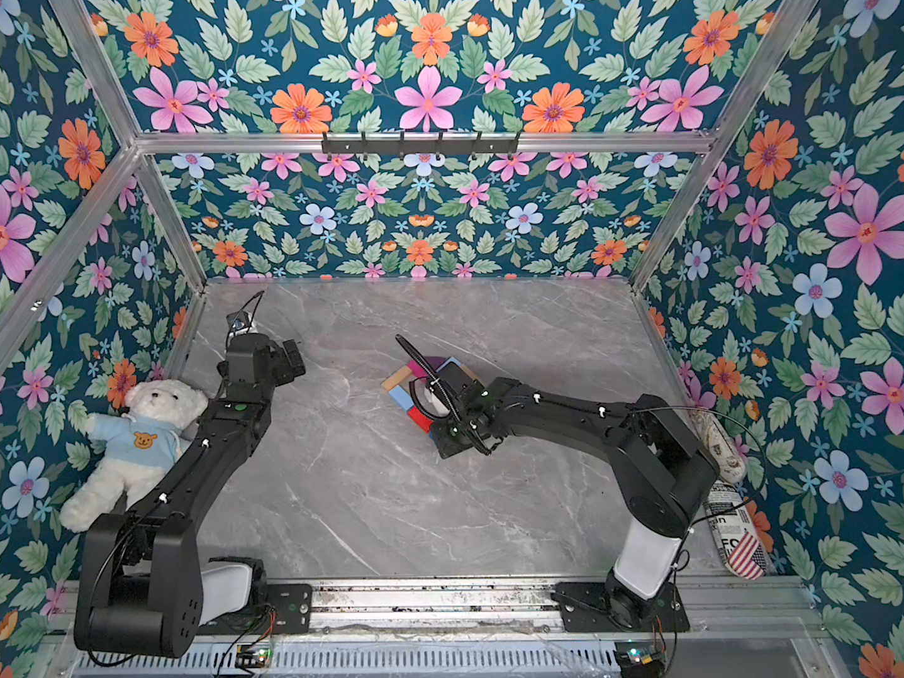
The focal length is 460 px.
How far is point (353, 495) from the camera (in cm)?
87.7
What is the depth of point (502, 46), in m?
0.821
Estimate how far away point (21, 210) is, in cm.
70.2
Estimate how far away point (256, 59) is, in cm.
83.6
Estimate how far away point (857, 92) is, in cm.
68.2
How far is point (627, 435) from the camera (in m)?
0.522
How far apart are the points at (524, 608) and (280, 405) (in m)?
0.598
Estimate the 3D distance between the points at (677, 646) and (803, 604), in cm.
26.2
